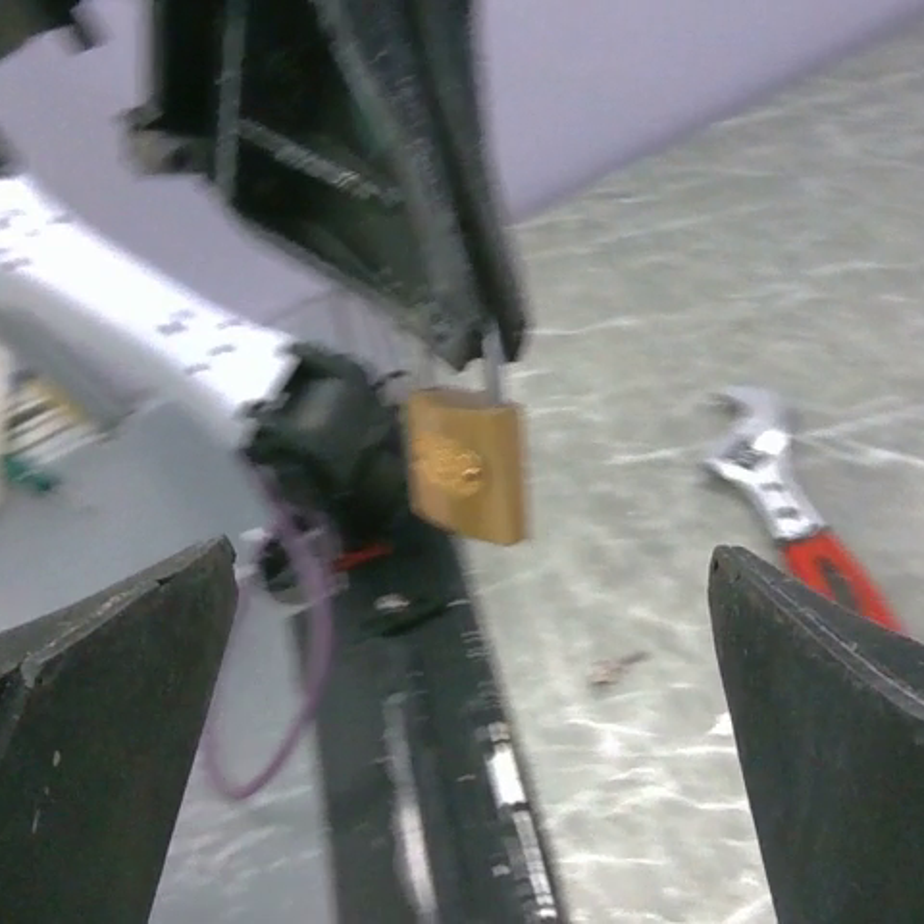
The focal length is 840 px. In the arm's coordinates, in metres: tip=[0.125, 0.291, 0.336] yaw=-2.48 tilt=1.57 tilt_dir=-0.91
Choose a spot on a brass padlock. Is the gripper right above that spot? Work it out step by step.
Brass padlock: at (464, 424)
Where the gripper would land: below the picture
Offset right in the picture ≈ -0.005 m
Offset up in the picture ≈ 0.042 m
Picture right, in the arm's axes = (cos(yaw), sin(yaw)) = (cos(-2.48), sin(-2.48)) = (-0.789, -0.614)
Picture up, in the arm's axes = (-sin(yaw), cos(yaw)) = (0.614, -0.789)
Move = offset right × picture right + offset up × picture up = -0.005 × (-0.789, -0.614) + 0.042 × (0.614, -0.789) = (0.030, -0.030) m
Target = tip + move = (0.125, 0.291) + (0.030, -0.030) = (0.155, 0.261) m
Distance to move = √(0.030² + (-0.030)²) = 0.042 m
Lined up (within 0.02 m)? 0.042 ≥ 0.02, so no
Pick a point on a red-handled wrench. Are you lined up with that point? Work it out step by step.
Red-handled wrench: at (747, 461)
Where the gripper would land: below the picture
Offset right in the picture ≈ 0.049 m
Offset up in the picture ≈ 0.251 m
Picture right, in the arm's axes = (cos(yaw), sin(yaw)) = (cos(-2.48), sin(-2.48)) = (-0.789, -0.614)
Picture up, in the arm's axes = (-sin(yaw), cos(yaw)) = (0.614, -0.789)
Move = offset right × picture right + offset up × picture up = 0.049 × (-0.789, -0.614) + 0.251 × (0.614, -0.789) = (0.115, -0.228) m
Target = tip + move = (0.125, 0.291) + (0.115, -0.228) = (0.240, 0.063) m
Distance to move = √(0.115² + (-0.228)²) = 0.255 m
Lined up (within 0.02 m)? 0.255 ≥ 0.02, so no
